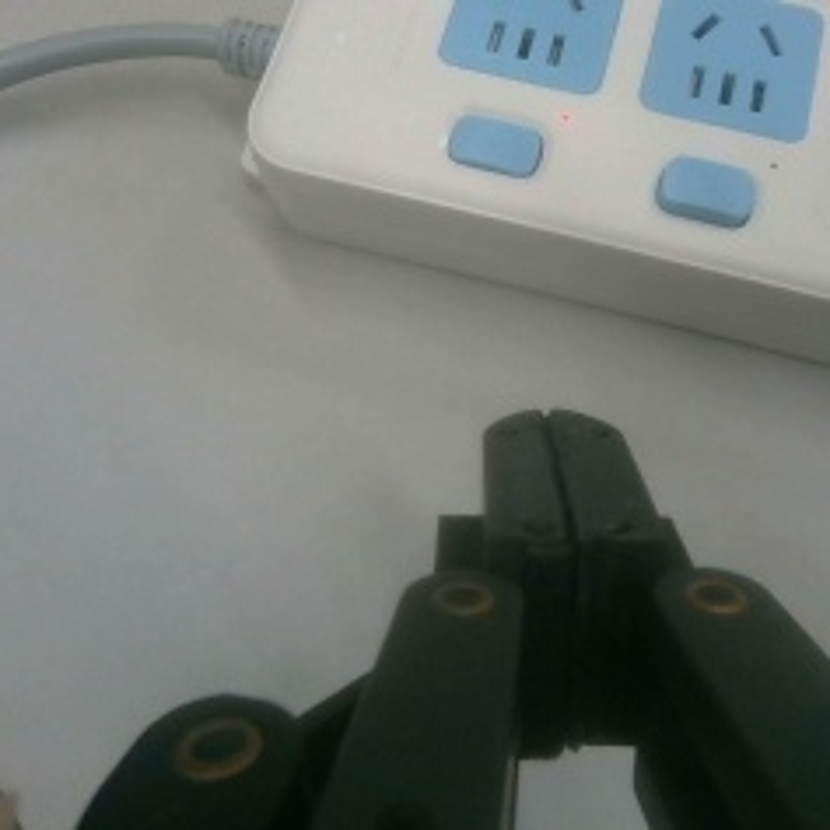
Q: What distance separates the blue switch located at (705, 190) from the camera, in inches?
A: approx. 5.7 in
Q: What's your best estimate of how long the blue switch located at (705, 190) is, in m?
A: approx. 0.018 m
